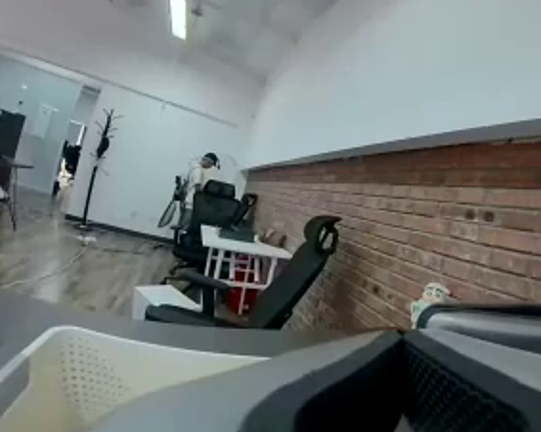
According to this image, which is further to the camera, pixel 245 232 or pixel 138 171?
pixel 138 171

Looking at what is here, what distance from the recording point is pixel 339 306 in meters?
1.385

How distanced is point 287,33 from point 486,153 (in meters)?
3.459

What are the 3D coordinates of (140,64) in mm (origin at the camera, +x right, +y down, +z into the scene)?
(-2236, -2316, 4547)

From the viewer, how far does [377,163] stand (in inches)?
50.83

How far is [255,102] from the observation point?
4.987 metres

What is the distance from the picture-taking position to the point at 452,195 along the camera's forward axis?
0.806 meters

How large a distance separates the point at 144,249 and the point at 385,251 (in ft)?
12.767

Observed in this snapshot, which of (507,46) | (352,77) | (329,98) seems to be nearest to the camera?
(507,46)

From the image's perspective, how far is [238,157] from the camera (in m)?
5.041

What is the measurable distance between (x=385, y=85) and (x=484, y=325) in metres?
1.259

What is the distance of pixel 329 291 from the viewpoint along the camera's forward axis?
1.505 metres

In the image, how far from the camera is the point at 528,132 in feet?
1.679

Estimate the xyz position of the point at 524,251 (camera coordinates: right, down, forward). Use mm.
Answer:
(613, 108, 529)

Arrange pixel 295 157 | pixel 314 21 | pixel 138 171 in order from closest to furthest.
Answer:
pixel 295 157
pixel 314 21
pixel 138 171

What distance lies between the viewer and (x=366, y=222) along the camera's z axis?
128.8 centimetres

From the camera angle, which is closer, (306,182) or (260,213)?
(306,182)

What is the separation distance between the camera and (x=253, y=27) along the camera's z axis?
357.2 centimetres

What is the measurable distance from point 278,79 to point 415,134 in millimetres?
3416

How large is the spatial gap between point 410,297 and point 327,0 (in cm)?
292.6

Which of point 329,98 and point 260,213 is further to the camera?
point 260,213

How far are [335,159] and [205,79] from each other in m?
3.880

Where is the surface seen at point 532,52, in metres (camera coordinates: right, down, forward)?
(0.606, -0.415, 0.440)
